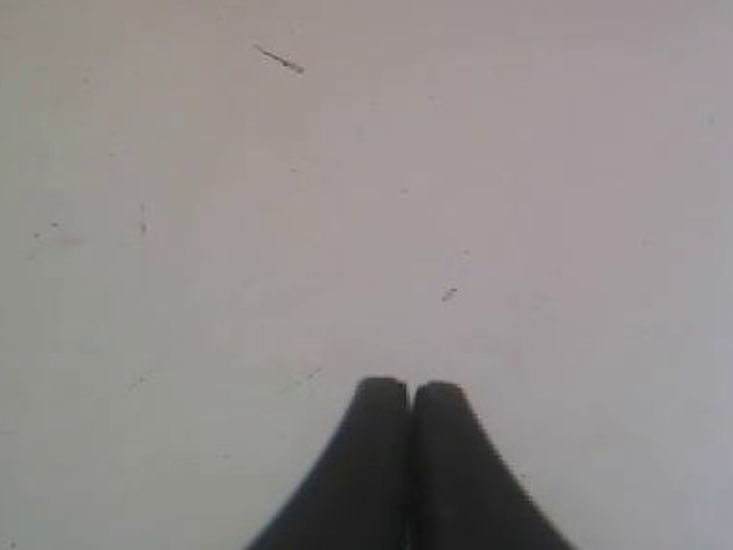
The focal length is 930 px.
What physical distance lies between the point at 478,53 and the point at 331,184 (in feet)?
0.414

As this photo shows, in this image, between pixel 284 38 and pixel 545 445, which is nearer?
pixel 545 445

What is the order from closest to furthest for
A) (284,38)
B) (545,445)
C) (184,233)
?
(545,445)
(184,233)
(284,38)

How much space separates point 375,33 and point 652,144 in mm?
167

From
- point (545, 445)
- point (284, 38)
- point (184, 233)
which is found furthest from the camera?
point (284, 38)

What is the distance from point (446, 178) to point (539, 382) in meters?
0.115

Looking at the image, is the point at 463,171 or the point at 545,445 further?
the point at 463,171

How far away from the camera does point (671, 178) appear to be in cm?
38.7

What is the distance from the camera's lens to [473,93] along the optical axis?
444 millimetres

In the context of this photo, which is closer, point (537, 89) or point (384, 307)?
point (384, 307)

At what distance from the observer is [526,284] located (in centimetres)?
34.8

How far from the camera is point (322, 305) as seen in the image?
1.141ft

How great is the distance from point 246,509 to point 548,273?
141mm

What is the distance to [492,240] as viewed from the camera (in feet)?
1.204

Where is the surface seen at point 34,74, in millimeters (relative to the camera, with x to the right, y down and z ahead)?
(-169, -103, 479)

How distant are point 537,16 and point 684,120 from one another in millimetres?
118

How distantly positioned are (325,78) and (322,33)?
0.047 metres

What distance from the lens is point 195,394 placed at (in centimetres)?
32.2

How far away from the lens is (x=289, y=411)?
314mm

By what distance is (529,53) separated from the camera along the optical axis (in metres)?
0.467

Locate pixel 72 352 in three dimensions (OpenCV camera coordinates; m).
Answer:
(-0.103, 0.027, 0.339)

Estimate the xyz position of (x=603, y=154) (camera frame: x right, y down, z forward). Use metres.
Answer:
(0.104, -0.053, 0.402)

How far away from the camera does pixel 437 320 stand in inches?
13.33
